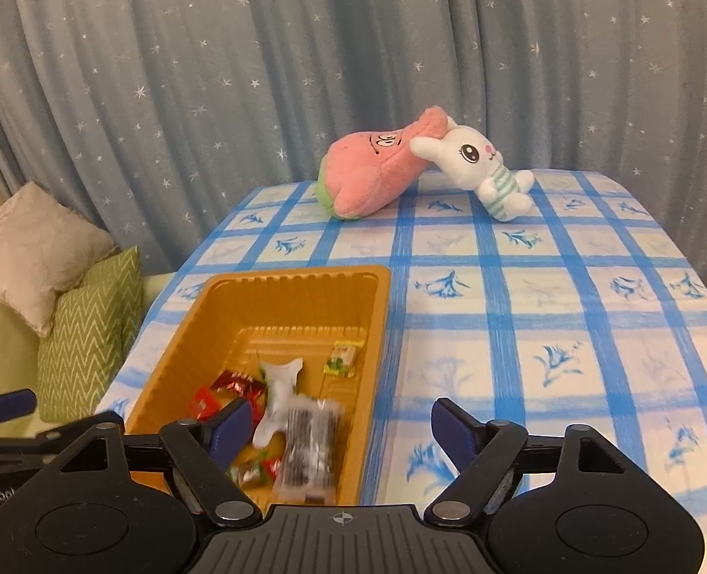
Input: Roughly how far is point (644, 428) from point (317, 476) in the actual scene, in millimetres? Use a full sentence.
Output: The 3D distance between point (644, 428) and point (317, 476) comes to 293 mm.
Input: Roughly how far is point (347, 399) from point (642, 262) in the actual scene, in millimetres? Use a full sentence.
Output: The 3D distance between point (347, 399) and point (642, 262) comes to 442 mm.
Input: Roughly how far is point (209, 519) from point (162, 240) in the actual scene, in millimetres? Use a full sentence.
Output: The 3D distance between point (209, 519) and point (162, 240) comes to 1167 mm.
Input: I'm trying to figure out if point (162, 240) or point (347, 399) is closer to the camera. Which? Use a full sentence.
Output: Point (162, 240) and point (347, 399) differ in depth, and the closer of them is point (347, 399).
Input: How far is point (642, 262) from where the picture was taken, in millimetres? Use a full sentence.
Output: The image puts point (642, 262) at a depth of 402 mm.
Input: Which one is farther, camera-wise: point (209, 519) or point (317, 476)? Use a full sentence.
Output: Given point (209, 519) and point (317, 476), the farther one from the lens is point (317, 476).
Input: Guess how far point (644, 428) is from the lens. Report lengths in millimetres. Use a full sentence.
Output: The estimated depth of point (644, 428) from the camera is 238 mm.
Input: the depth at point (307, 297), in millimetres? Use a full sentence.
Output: The camera depth at point (307, 297) is 405 mm.
